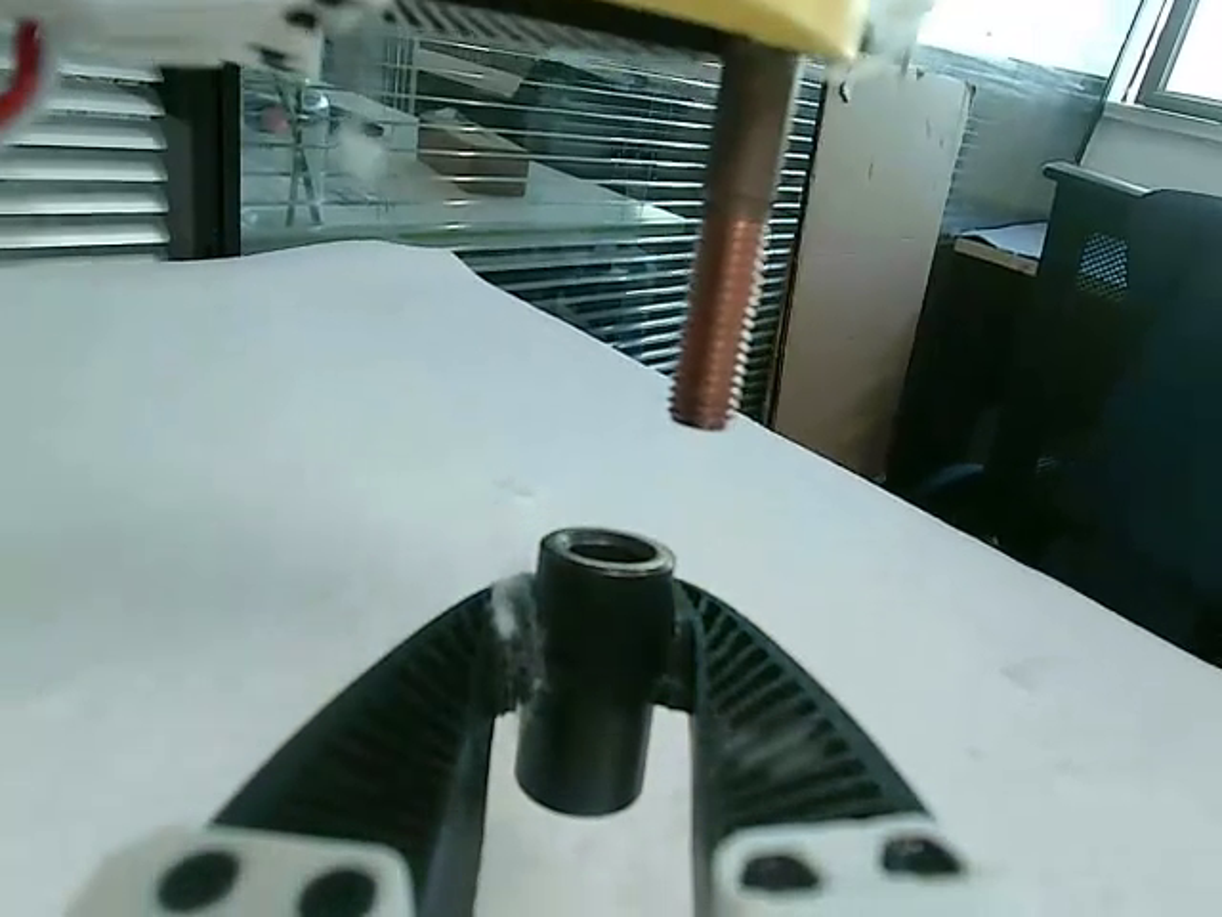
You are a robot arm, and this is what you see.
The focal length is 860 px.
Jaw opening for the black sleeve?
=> 0.020 m
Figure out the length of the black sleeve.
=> 0.042 m
